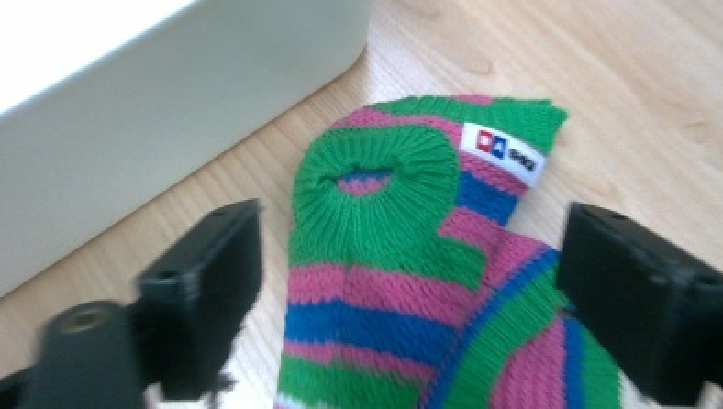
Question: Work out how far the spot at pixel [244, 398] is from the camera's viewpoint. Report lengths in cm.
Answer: 15.7 cm.

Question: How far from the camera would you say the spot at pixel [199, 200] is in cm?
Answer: 17.8 cm.

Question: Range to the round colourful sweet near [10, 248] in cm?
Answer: Not visible.

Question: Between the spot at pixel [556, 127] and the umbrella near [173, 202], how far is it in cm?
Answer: No umbrella in this image.

